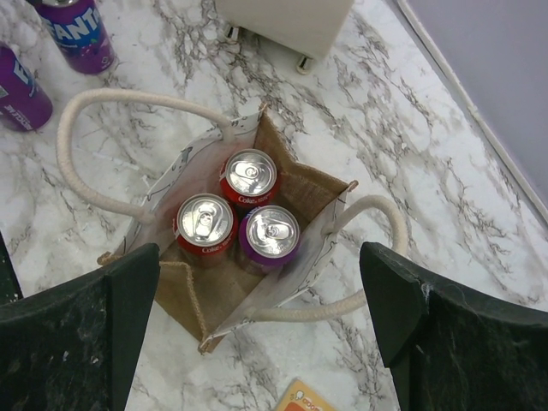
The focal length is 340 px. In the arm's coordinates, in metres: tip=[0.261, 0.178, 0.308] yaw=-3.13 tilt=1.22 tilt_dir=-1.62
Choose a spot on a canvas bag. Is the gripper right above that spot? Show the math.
Canvas bag: at (214, 301)
Spot straight below the gripper: (225, 297)
Offset right in the image ≈ -0.013 m
Offset up in the image ≈ -0.006 m
Image right, in the arm's axes = (cos(yaw), sin(yaw)) = (cos(-3.13), sin(-3.13)) = (-1.000, -0.012)
Image up, in the arm's axes = (-sin(yaw), cos(yaw)) = (0.012, -1.000)
Move = offset right × image right + offset up × image up = -0.013 × (-1.000, -0.012) + (-0.006) × (0.012, -1.000) = (0.013, 0.006) m
Goal = tip + move = (0.261, 0.178) + (0.013, 0.006) = (0.274, 0.184) m
Distance to move = √(0.013² + 0.006²) = 0.014 m
Lined up (within 0.02 m)? 0.014 < 0.02, so yes
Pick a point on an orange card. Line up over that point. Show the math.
Orange card: at (300, 397)
Spot straight below the gripper: (225, 297)
Offset right in the image ≈ 0.092 m
Offset up in the image ≈ -0.116 m
Image right, in the arm's axes = (cos(yaw), sin(yaw)) = (cos(-3.13), sin(-3.13)) = (-1.000, -0.012)
Image up, in the arm's axes = (-sin(yaw), cos(yaw)) = (0.012, -1.000)
Move = offset right × image right + offset up × image up = 0.092 × (-1.000, -0.012) + (-0.116) × (0.012, -1.000) = (-0.093, 0.115) m
Goal = tip + move = (0.261, 0.178) + (-0.093, 0.115) = (0.168, 0.293) m
Distance to move = √((-0.093)² + 0.115²) = 0.148 m
Already lined up (within 0.02 m)? 0.148 ≥ 0.02, so no
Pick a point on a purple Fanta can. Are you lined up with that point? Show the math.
Purple Fanta can: at (73, 21)
Spot straight below the gripper: (225, 297)
Offset right in the image ≈ -0.195 m
Offset up in the image ≈ 0.300 m
Image right, in the arm's axes = (cos(yaw), sin(yaw)) = (cos(-3.13), sin(-3.13)) = (-1.000, -0.012)
Image up, in the arm's axes = (-sin(yaw), cos(yaw)) = (0.012, -1.000)
Move = offset right × image right + offset up × image up = -0.195 × (-1.000, -0.012) + 0.300 × (0.012, -1.000) = (0.199, -0.298) m
Goal = tip + move = (0.261, 0.178) + (0.199, -0.298) = (0.460, -0.120) m
Distance to move = √(0.199² + (-0.298)²) = 0.358 m
Lined up (within 0.02 m)? 0.358 ≥ 0.02, so no
